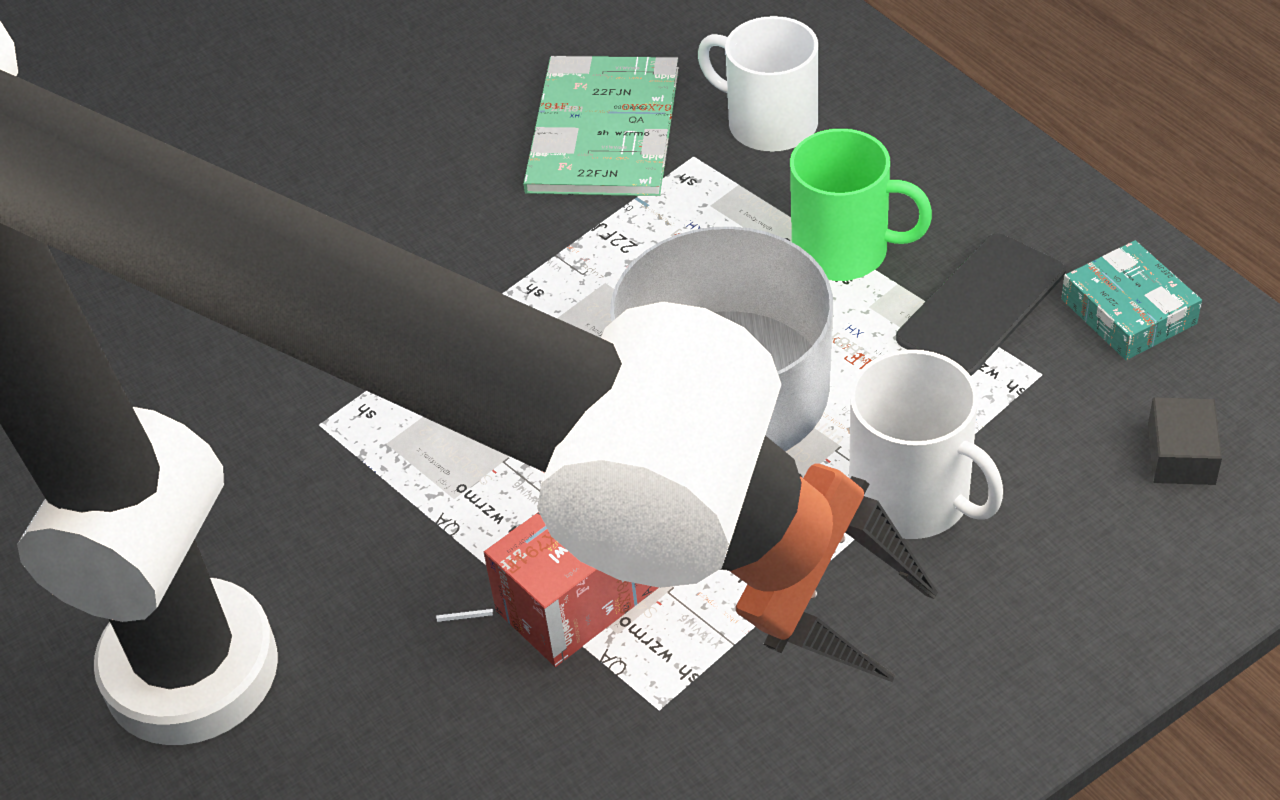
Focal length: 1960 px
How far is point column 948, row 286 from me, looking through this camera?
1.61 m
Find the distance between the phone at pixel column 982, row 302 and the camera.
1.59 m
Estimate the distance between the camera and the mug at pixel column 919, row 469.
1.39 m
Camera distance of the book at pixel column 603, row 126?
1.76 m
